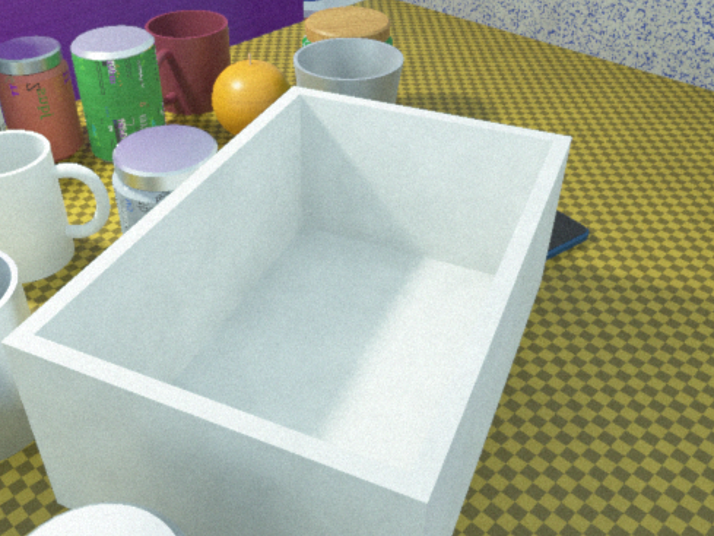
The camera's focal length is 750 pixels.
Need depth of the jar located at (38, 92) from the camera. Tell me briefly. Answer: It's about 64.2 cm away.
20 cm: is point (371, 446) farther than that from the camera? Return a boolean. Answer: True
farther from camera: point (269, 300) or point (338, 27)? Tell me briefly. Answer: It's point (338, 27).
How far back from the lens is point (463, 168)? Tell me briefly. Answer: Approximately 52.5 cm.
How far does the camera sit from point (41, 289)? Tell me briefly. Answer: The depth is 54.3 cm.
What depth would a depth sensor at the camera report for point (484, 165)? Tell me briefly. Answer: About 51.7 cm.
